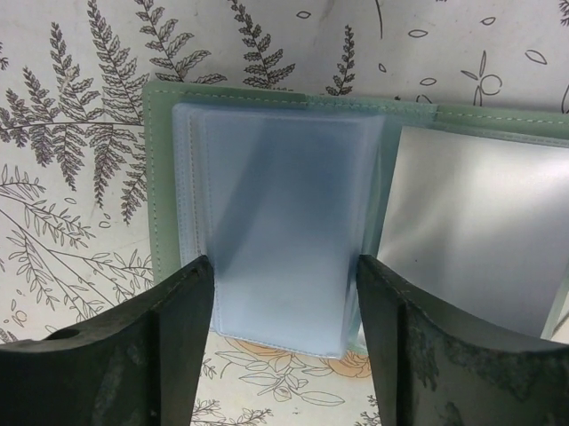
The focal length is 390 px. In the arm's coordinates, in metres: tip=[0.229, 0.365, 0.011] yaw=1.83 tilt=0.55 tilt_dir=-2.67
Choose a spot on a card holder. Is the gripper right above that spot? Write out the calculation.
Card holder: pixel (274, 166)
Spot straight below the gripper: (285, 264)
Offset right in the picture ≈ -0.002 m
Offset up in the picture ≈ 0.041 m
Picture right, in the arm's axes = (cos(yaw), sin(yaw)) = (cos(1.83), sin(1.83)) = (-0.256, 0.967)
Picture up, in the arm's axes = (-sin(yaw), cos(yaw)) = (-0.967, -0.256)
Move = offset right × picture right + offset up × picture up = -0.002 × (-0.256, 0.967) + 0.041 × (-0.967, -0.256) = (-0.039, -0.012) m
New position = tip + move = (0.229, 0.365) + (-0.039, -0.012) = (0.190, 0.353) m
Length of the move = √((-0.039)² + (-0.012)²) = 0.041 m
Lined up (within 0.02 m)? 0.041 ≥ 0.02, so no
